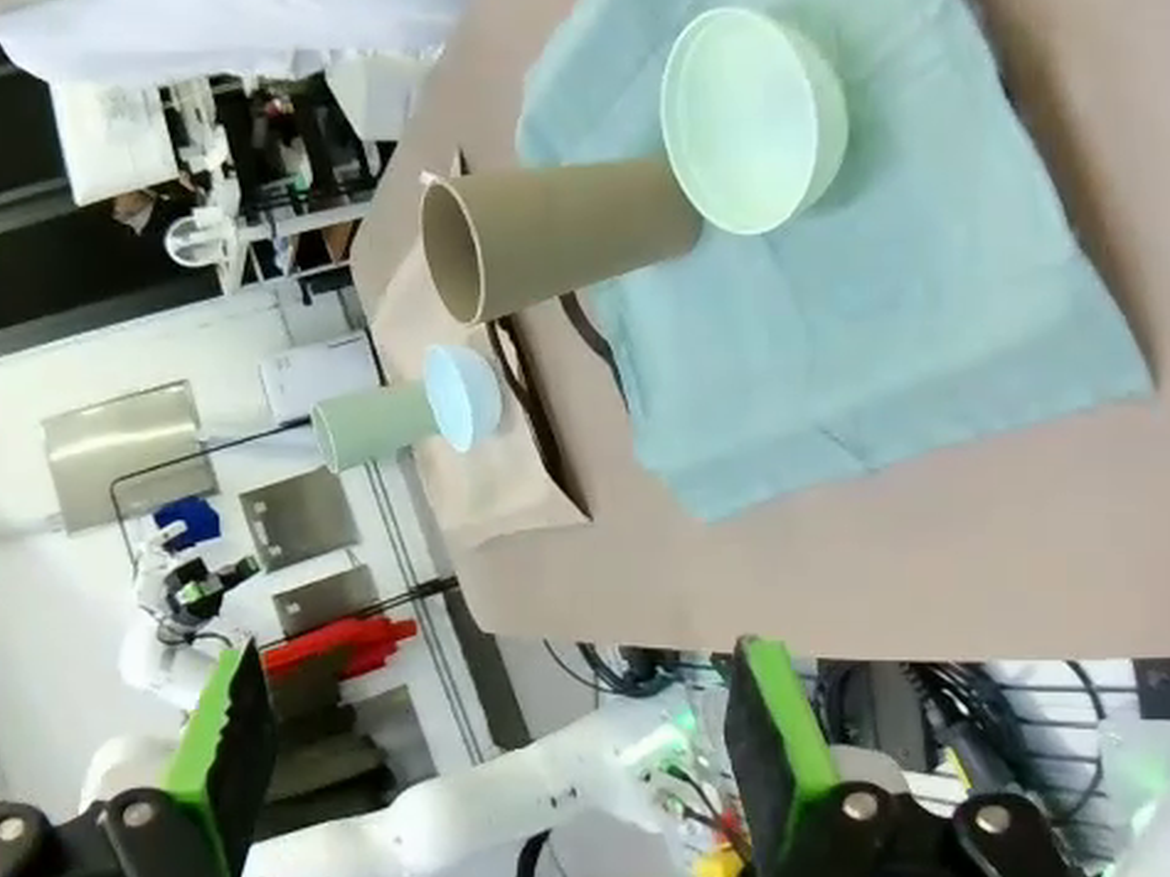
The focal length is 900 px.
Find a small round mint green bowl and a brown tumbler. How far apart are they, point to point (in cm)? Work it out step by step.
Small round mint green bowl: pixel (752, 97), depth ≈ 45.0 cm
Brown tumbler: pixel (528, 235), depth ≈ 48.1 cm
Difference across the image ≈ 14.3 cm
Depth difference = 48.1 - 45.0 = 3.1 cm
Straight-line distance = sqrt(difference across the image^2 + depth difference^2) = sqrt(14.3^2 + 3.1^2) = 14.6 cm
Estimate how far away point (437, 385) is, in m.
0.931
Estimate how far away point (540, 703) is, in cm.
393.1
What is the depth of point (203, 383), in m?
4.468
